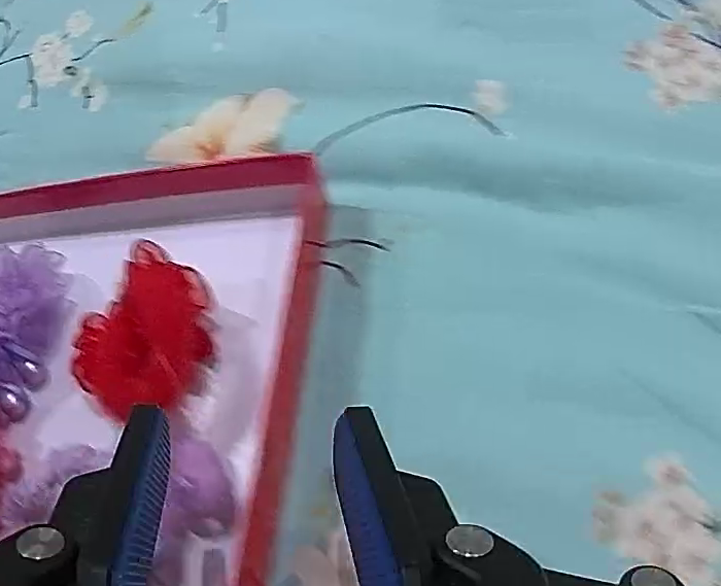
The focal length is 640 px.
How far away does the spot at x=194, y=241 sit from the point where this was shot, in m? 0.244 meters or so.
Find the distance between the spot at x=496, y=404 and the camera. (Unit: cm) Depth: 18.7 centimeters.
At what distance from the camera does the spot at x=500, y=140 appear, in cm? Maybe 23.1 centimeters.
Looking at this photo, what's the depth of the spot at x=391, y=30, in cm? It's about 25.8 centimeters away.
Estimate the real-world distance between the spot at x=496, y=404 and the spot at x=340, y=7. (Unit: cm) Approximately 18.7 centimeters.
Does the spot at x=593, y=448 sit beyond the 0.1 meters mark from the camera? yes
